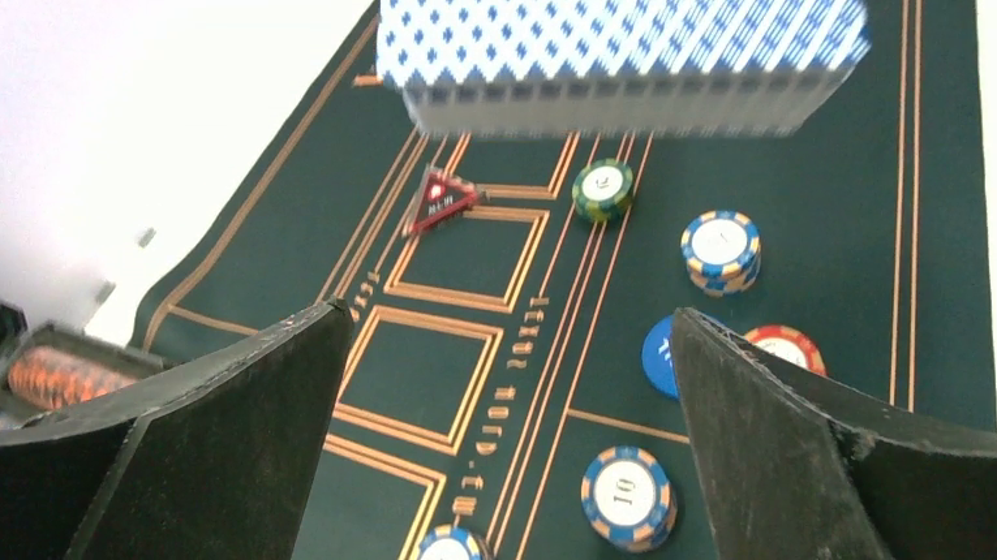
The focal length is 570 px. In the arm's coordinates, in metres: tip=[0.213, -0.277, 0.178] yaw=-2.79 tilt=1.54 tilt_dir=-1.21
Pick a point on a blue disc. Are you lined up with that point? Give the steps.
Blue disc: pixel (657, 365)
Spot straight below the gripper: (622, 470)
Error right in the image ≈ 0.020 m
Error up in the image ≈ 0.059 m
Image right, in the arm's axes = (cos(yaw), sin(yaw)) = (cos(-2.79), sin(-2.79)) = (-0.939, -0.344)
Image up, in the arm's axes = (-sin(yaw), cos(yaw)) = (0.344, -0.939)
Move = error right · image right + error up · image up = 0.020 · (-0.939, -0.344) + 0.059 · (0.344, -0.939) = (0.002, -0.062) m
New position = tip + move = (0.213, -0.277) + (0.002, -0.062) = (0.215, -0.339) m
Length of the move = √(0.002² + (-0.062)²) = 0.062 m
Lined up (within 0.02 m)? 0.062 ≥ 0.02, so no
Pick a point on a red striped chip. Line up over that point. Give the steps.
Red striped chip: pixel (791, 341)
Spot straight below the gripper: (622, 470)
Error right in the image ≈ 0.086 m
Error up in the image ≈ 0.054 m
Image right, in the arm's axes = (cos(yaw), sin(yaw)) = (cos(-2.79), sin(-2.79)) = (-0.939, -0.344)
Image up, in the arm's axes = (-sin(yaw), cos(yaw)) = (0.344, -0.939)
Move = error right · image right + error up · image up = 0.086 · (-0.939, -0.344) + 0.054 · (0.344, -0.939) = (-0.062, -0.080) m
New position = tip + move = (0.213, -0.277) + (-0.062, -0.080) = (0.151, -0.357) m
Length of the move = √((-0.062)² + (-0.080)²) = 0.101 m
Lined up to begin with (within 0.02 m)? 0.101 ≥ 0.02, so no
